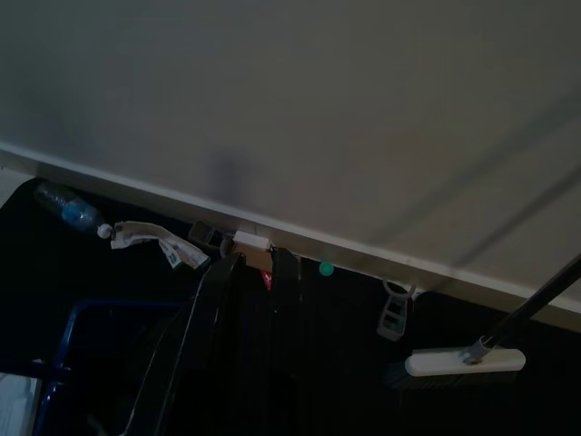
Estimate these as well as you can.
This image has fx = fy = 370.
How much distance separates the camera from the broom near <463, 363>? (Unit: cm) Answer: 57.8
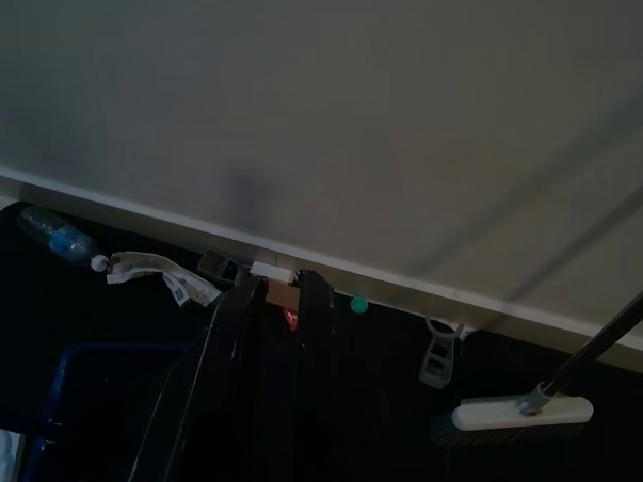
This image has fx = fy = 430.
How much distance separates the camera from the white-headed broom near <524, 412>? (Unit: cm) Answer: 58.5
